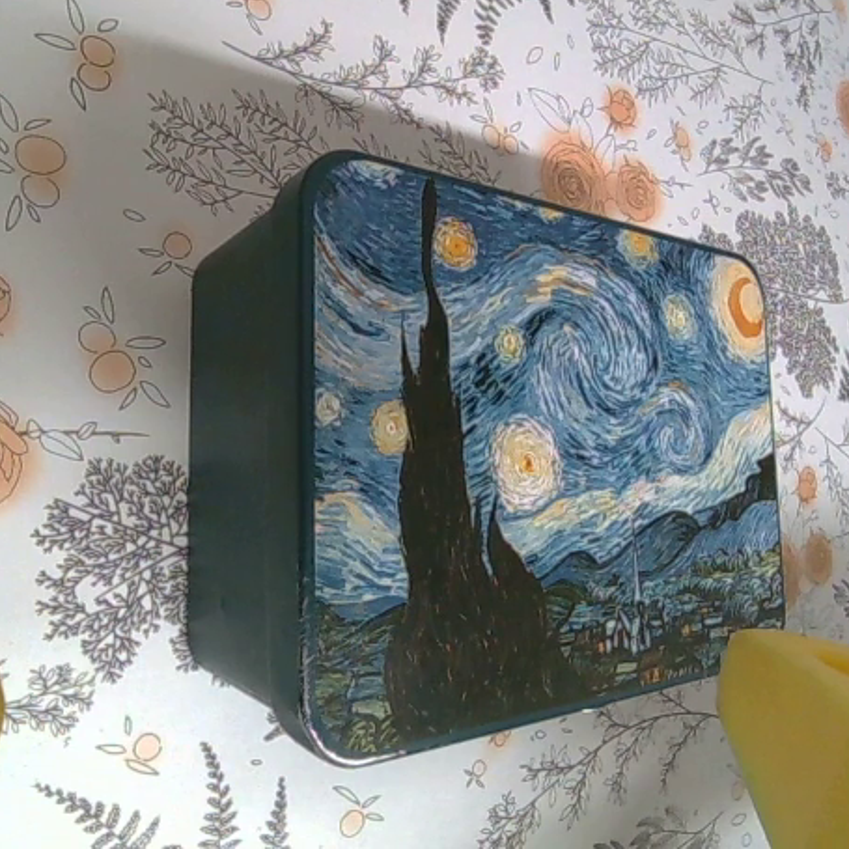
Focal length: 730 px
<question>In the real world, how wide is the painted box in millimetres? Return JSON.</question>
<answer>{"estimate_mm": 126}</answer>
<question>Please, the length of the painted box in millimetres? Return JSON.</question>
<answer>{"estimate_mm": 181}</answer>
<question>Estimate the camera's range to the painted box. I need it in millimetres. Return JSON.</question>
<answer>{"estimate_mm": 168}</answer>
